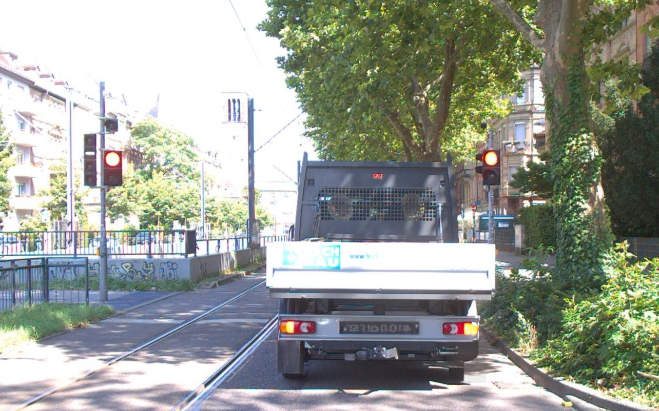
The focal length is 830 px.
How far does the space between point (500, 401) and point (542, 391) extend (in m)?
0.65

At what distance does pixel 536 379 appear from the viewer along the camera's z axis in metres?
8.52

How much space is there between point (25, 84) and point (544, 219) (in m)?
57.7

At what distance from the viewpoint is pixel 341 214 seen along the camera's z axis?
32.8 ft

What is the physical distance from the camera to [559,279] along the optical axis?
11.1 metres

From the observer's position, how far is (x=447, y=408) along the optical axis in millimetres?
7175

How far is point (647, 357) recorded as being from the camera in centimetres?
731

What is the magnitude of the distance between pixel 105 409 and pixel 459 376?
3503 millimetres

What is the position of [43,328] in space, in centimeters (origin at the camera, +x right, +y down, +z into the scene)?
(-411, 170, 1214)

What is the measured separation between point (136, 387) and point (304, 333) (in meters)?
1.70

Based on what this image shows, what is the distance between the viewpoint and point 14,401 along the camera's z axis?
7.64 m

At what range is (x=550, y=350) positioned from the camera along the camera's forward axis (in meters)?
8.89

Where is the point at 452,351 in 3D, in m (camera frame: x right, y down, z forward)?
(1.24, 1.41, 8.29)

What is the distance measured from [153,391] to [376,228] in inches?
131

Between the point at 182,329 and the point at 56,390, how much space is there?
15.7 feet

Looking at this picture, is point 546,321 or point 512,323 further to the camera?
point 512,323

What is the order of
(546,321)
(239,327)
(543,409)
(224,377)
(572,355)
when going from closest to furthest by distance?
(543,409) → (572,355) → (224,377) → (546,321) → (239,327)

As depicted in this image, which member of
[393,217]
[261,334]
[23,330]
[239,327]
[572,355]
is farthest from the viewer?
[239,327]

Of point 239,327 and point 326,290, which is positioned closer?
point 326,290

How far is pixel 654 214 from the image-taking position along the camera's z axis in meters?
26.4

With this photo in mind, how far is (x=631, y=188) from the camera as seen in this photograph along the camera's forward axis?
86.2 ft

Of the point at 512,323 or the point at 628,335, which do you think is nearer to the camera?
the point at 628,335

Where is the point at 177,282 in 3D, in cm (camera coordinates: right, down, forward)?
(-400, 193, 2203)
